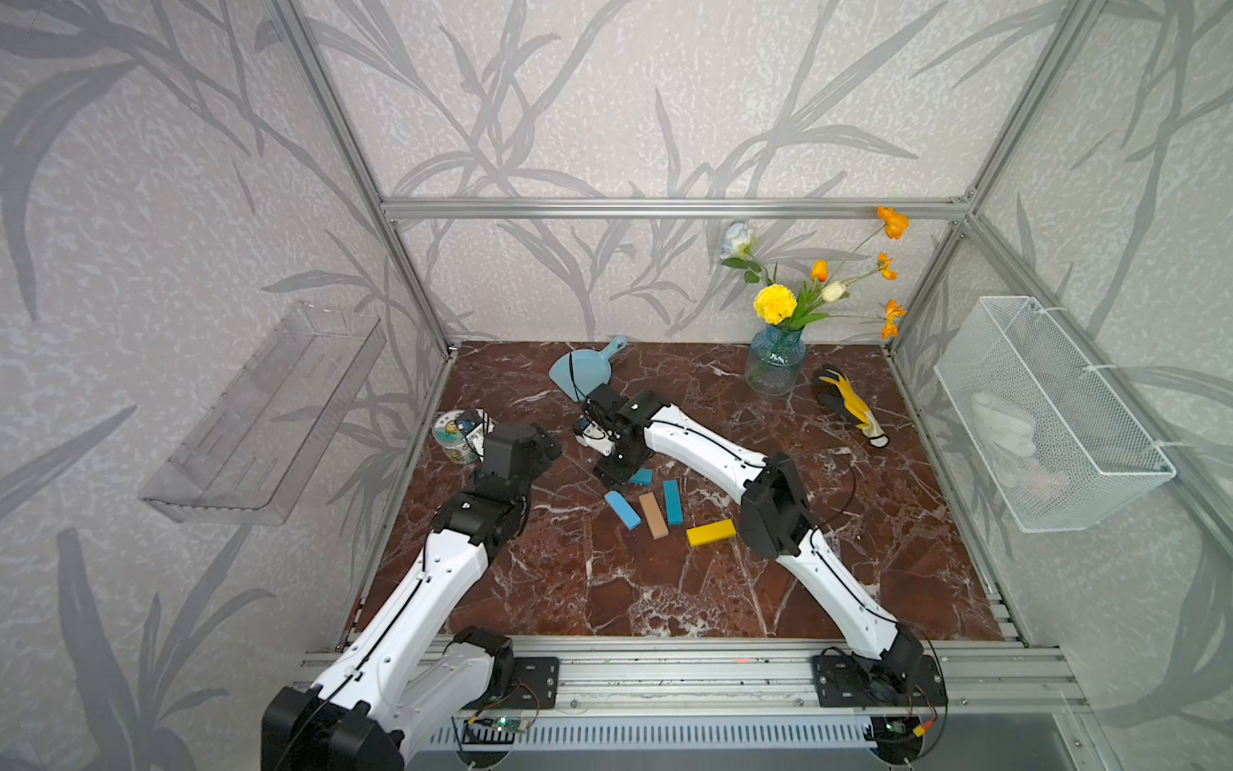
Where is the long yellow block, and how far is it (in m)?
(698, 534), 0.911 m
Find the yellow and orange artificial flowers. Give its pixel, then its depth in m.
(787, 295), 0.892 m
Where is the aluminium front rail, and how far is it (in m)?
(686, 677), 0.767 m
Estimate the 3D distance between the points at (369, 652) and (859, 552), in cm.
80.3
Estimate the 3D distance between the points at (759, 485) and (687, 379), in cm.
57.9
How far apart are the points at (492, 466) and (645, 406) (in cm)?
24.1
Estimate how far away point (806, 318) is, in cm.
99.6
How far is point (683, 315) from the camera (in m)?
1.211
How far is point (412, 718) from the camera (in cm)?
48.6
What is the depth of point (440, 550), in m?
0.514
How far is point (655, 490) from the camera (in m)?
0.967
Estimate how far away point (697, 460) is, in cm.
66.1
